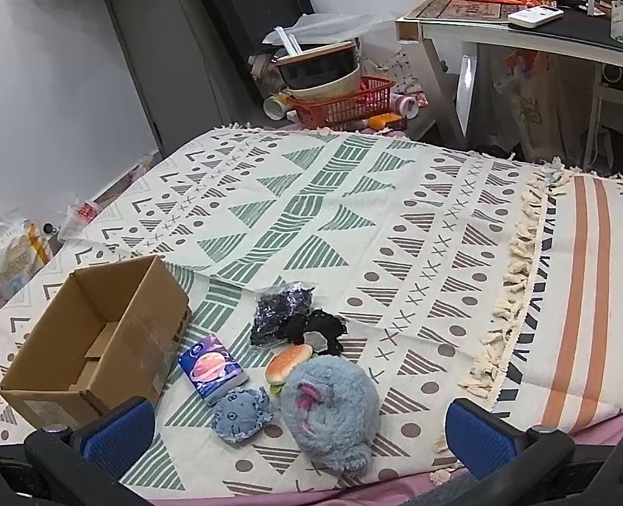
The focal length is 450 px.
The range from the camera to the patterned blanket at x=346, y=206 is 63.5 centimetres.
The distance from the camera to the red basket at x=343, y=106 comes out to 83.6 centimetres.
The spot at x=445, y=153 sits 69.2 centimetres from the camera.
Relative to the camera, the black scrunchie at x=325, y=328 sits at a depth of 42.7 centimetres.
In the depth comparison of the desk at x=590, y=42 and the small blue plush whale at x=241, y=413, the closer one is the small blue plush whale.
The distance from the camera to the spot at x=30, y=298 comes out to 64.7 centimetres.
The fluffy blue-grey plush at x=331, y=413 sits 33.4 centimetres from the camera.
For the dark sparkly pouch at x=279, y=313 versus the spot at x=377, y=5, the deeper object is the spot at x=377, y=5.
